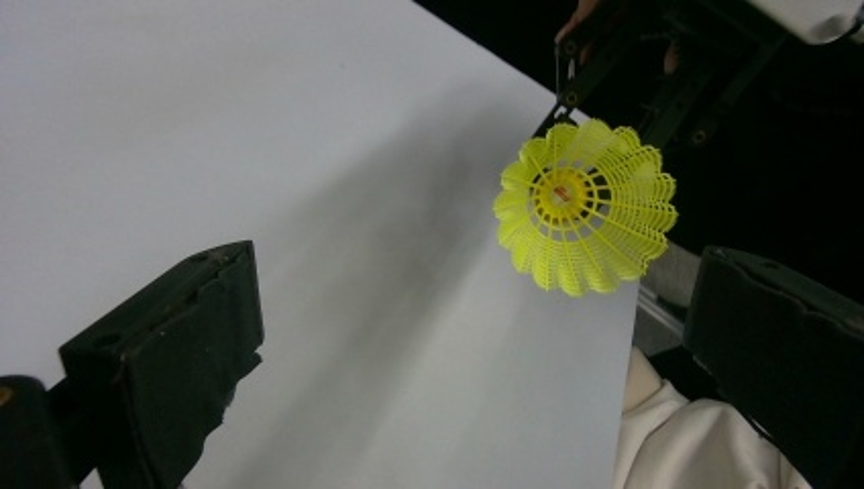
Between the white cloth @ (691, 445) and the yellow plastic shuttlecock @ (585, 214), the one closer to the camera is the yellow plastic shuttlecock.
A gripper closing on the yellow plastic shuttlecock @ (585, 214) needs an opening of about 6 cm.
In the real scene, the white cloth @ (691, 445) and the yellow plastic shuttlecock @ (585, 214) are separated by 24 cm, point to point.
